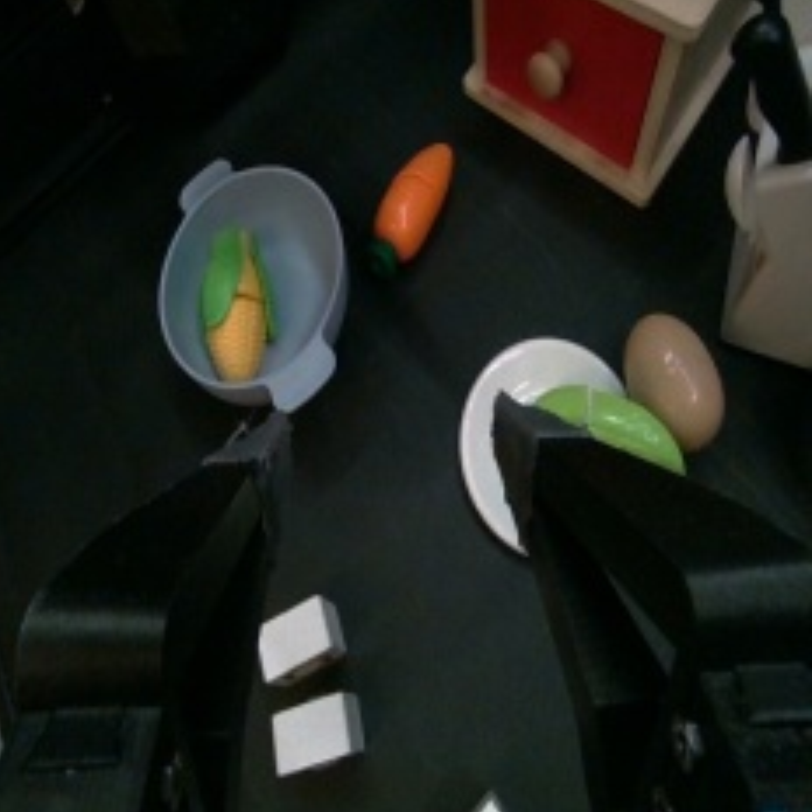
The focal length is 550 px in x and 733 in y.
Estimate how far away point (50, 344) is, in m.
0.485
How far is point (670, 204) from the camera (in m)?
0.414
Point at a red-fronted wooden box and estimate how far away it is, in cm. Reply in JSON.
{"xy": [593, 54], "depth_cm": 37.8}
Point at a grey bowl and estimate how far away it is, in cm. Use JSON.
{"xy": [306, 271], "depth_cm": 43.6}
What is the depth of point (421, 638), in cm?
33.2
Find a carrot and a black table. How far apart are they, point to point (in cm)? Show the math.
Carrot: pixel (418, 197), depth ≈ 42.5 cm
Black table: pixel (127, 306), depth ≈ 48.3 cm
Offset across the image ≈ 25.7 cm
Depth offset = 48.3 - 42.5 = 5.8 cm
Straight-line distance = sqrt(offset across the image^2 + depth offset^2) = sqrt(25.7^2 + 5.8^2) = 26.3 cm
